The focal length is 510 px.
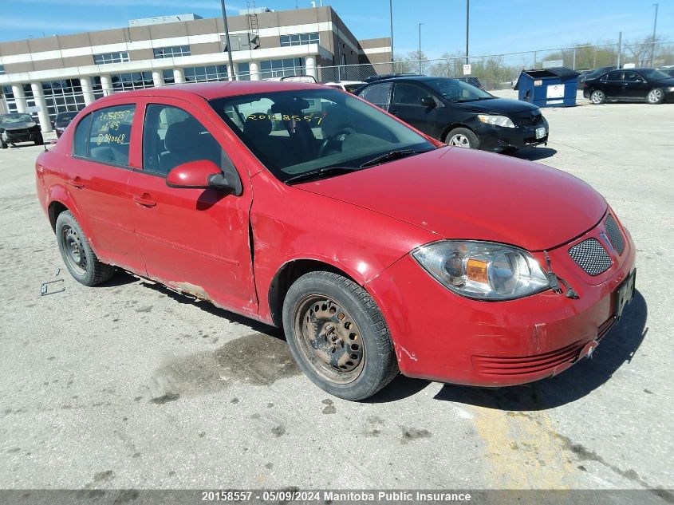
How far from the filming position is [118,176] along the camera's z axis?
3.80 metres

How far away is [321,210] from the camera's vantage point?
264cm

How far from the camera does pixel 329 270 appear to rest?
2.68 m

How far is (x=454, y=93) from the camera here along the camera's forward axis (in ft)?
31.9

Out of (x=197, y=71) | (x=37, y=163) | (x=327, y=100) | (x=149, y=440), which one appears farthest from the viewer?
(x=197, y=71)

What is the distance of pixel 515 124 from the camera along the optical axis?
29.1 ft

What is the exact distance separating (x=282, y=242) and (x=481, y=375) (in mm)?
1225

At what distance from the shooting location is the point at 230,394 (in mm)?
2967

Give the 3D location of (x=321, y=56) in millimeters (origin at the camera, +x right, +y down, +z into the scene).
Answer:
(-1520, -18692, 48812)

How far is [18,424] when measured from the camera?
2.83 m

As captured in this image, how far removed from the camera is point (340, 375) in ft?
9.32

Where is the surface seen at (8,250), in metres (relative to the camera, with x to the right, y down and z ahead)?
(-4.03, -0.02, 6.28)

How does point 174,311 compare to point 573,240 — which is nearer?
point 573,240

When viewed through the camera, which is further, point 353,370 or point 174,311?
point 174,311

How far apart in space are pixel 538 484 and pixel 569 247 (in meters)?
1.07

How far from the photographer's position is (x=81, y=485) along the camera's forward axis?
2344mm

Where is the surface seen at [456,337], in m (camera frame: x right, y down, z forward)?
(0.54, 0.38, 2.29)

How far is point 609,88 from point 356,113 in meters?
20.5

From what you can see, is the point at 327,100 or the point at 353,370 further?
the point at 327,100

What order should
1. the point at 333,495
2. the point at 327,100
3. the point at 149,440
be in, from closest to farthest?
the point at 333,495
the point at 149,440
the point at 327,100

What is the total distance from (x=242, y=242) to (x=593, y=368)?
7.05 feet

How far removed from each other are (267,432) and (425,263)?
1.19 meters

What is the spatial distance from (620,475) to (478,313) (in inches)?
35.1
